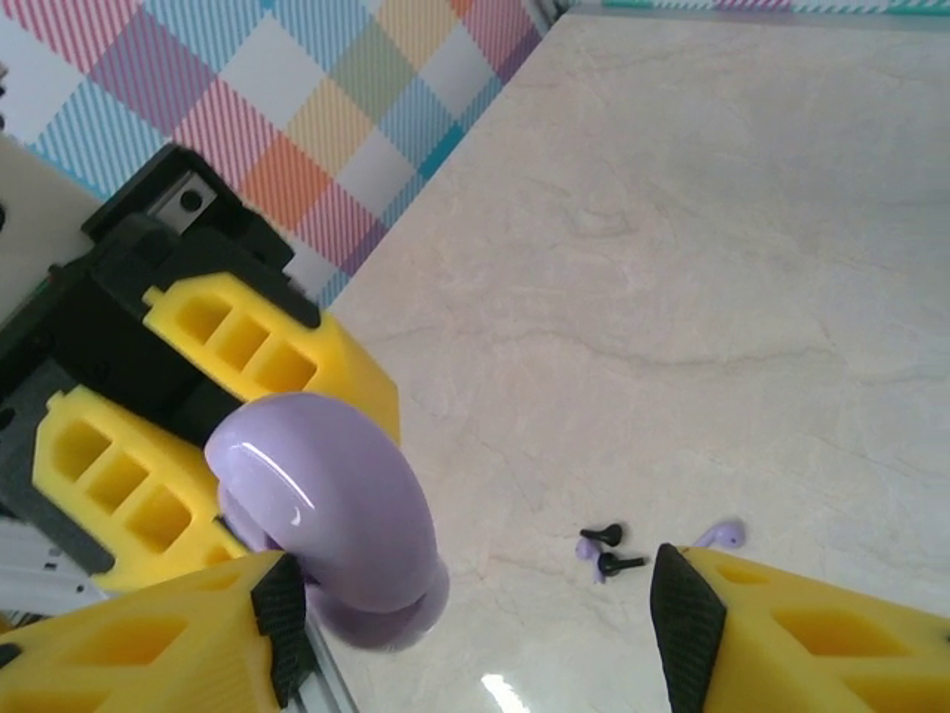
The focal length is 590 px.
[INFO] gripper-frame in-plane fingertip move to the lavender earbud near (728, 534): Right by 0.162 metres, then down by 0.190 metres.
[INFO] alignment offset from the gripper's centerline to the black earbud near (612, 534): Right by 0.099 metres, then down by 0.219 metres.
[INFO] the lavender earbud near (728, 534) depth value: 0.368 metres.
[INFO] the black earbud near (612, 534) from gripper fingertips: 0.343 metres.
